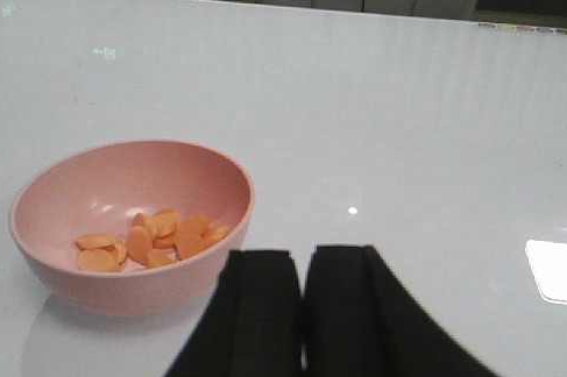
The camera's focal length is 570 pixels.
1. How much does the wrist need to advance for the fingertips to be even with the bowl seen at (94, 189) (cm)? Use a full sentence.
The approach depth from the fingertips to the bowl seen at (94, 189) is about 24.1 centimetres.
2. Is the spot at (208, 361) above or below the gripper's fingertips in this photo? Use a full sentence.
The spot at (208, 361) appears below the gripper's fingertips in the photo.
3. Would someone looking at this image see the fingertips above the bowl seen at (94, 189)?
No.
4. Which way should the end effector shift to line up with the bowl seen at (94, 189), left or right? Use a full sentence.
To line up with the bowl seen at (94, 189), the gripper must shift left.
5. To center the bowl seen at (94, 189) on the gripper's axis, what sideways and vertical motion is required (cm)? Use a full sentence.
The alignment correction needed for the bowl seen at (94, 189) in the gripper's frame is 13.2 centimetres left and 9.5 centimetres down.
